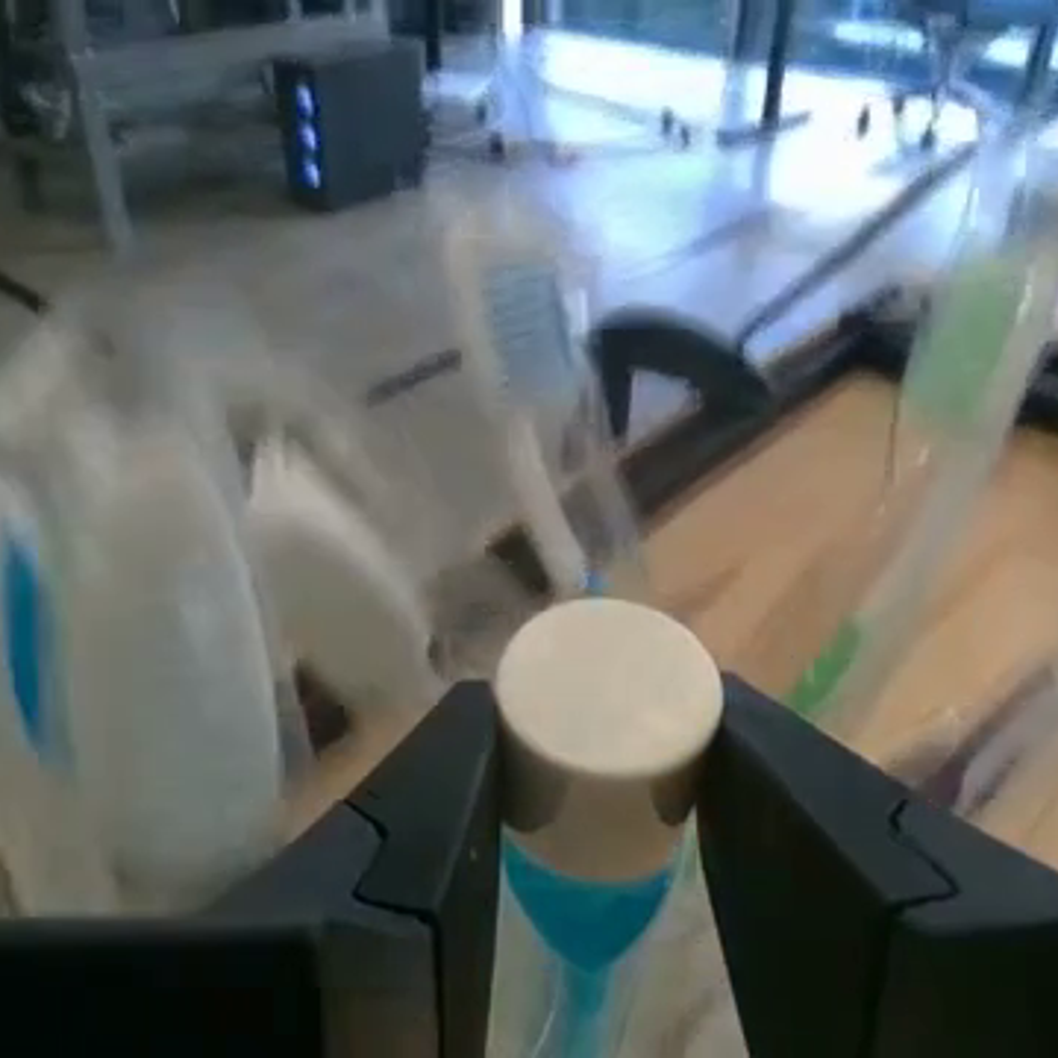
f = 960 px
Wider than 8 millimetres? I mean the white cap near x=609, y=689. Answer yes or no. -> yes
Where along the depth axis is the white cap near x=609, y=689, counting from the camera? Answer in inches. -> 3.6 inches
